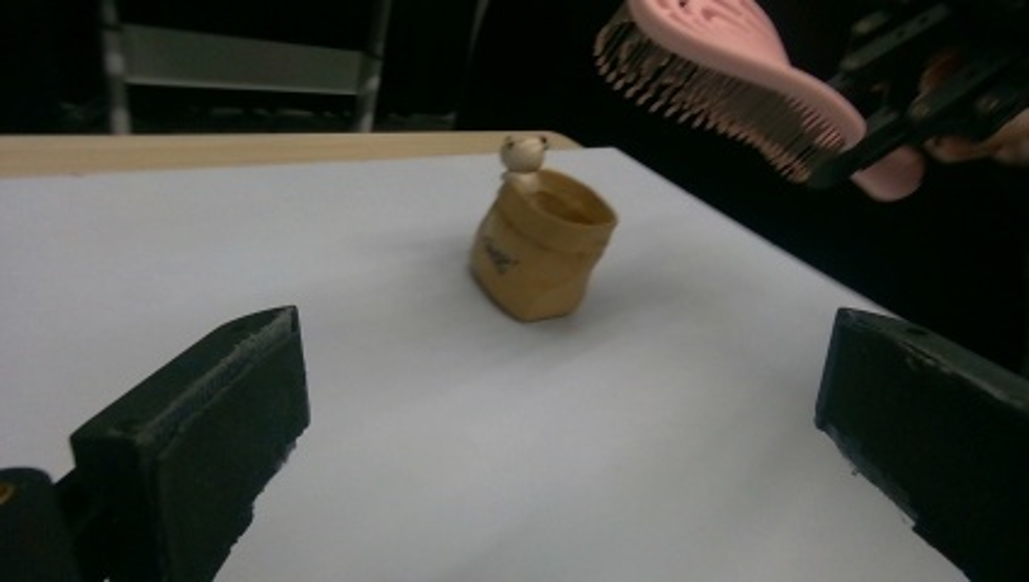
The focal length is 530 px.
Test: the small tan pouch-shaped cup at pixel 542,248 width greater than 4 centimetres? Return JSON.
Answer:
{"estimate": true}
I'd like the distance from the camera to the small tan pouch-shaped cup at pixel 542,248. [centimeters] Return JSON.
Answer:
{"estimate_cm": 31.2}
